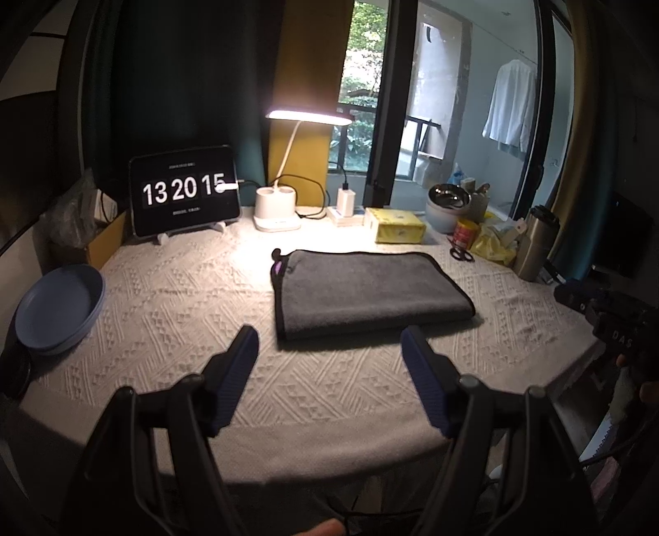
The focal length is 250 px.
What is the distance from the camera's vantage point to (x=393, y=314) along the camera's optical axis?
31.9 cm

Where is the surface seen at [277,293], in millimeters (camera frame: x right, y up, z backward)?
(-69, -38, -348)

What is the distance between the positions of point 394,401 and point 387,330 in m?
0.109

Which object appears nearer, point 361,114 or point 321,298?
point 321,298

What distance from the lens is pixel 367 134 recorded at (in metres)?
2.227

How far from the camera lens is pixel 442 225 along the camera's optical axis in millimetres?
604

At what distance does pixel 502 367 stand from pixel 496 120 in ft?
6.783

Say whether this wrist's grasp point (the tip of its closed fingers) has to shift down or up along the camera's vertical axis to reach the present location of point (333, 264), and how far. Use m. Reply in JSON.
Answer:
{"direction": "up", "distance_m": 0.038}

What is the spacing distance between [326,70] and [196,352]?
1.814ft

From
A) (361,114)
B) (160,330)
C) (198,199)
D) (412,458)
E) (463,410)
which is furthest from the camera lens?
(361,114)

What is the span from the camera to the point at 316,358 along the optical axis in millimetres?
278

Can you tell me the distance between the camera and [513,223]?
1.613 ft

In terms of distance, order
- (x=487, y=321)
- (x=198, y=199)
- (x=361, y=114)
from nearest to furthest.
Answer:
(x=487, y=321) → (x=198, y=199) → (x=361, y=114)

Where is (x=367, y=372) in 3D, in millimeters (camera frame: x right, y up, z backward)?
(46, -121, -267)

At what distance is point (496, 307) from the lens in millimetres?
377

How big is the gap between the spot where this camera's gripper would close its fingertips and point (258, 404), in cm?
15.0

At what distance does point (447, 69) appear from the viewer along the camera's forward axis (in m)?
1.686

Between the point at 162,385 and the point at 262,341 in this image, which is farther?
the point at 262,341

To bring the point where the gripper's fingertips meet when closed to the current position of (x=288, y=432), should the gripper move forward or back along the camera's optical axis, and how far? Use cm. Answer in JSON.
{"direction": "forward", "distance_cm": 6.6}

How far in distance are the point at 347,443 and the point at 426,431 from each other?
0.083 m

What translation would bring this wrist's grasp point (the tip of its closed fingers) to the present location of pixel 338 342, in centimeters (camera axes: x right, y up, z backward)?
(1.4, -5.8, -17.2)

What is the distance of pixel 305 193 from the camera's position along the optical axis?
23.55 inches

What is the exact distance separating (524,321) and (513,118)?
1.825 meters

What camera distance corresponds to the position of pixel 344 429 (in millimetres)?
206

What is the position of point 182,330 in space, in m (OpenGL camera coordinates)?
(-0.184, -0.081, -0.277)

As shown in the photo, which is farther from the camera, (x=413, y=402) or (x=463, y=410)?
(x=413, y=402)

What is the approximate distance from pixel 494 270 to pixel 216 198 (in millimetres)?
650
